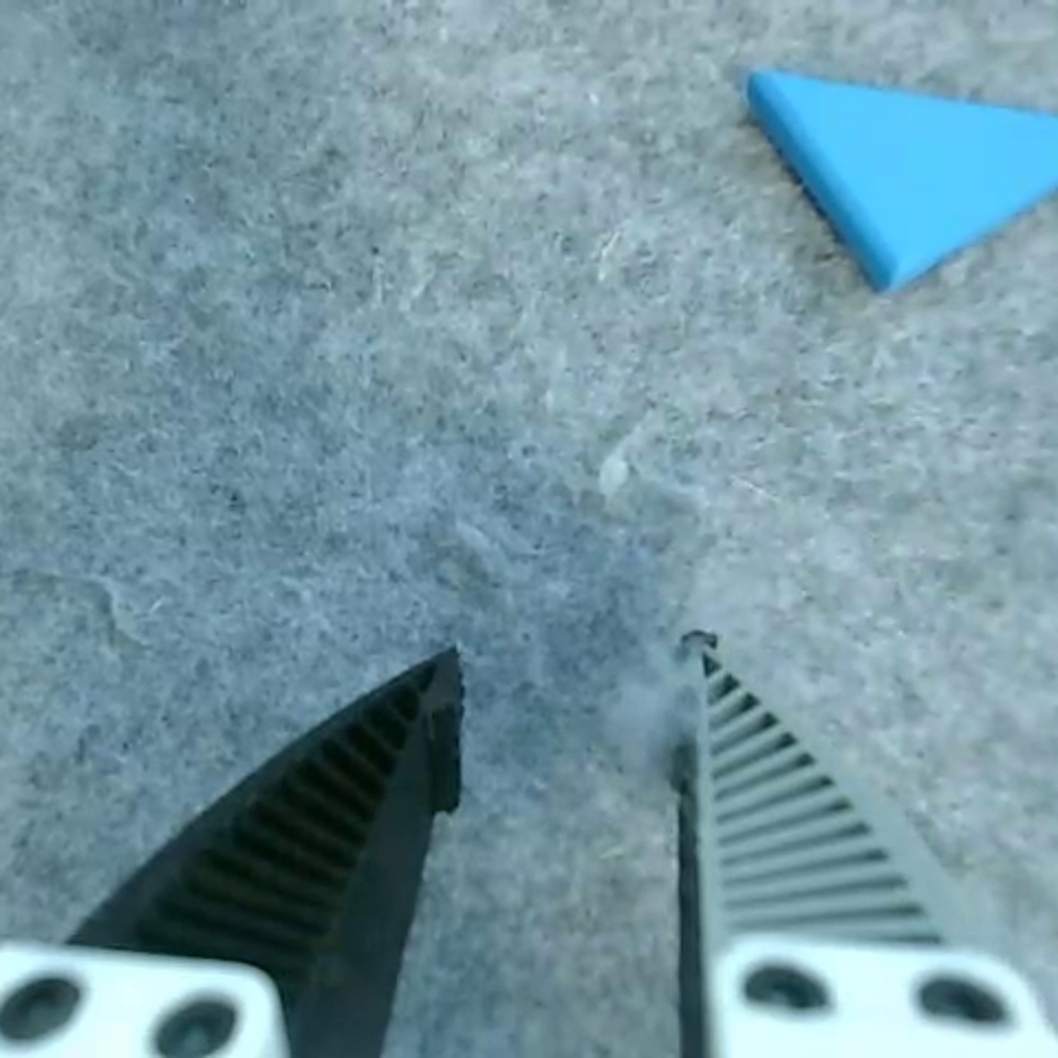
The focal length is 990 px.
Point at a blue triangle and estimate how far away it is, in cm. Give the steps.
Pixel: (913, 177)
Opposite edges: (912, 279), (939, 100)
Span in the image = √((939 − 912)² + (279 − 100)²) = 181 px
True span ≈ 2.4 cm
Distance = focal length × true span ÷ span in the image = 990 × 2.4 ÷ 181 = 13.1 cm
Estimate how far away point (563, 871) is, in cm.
13.2
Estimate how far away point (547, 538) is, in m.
0.137
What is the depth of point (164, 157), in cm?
15.1
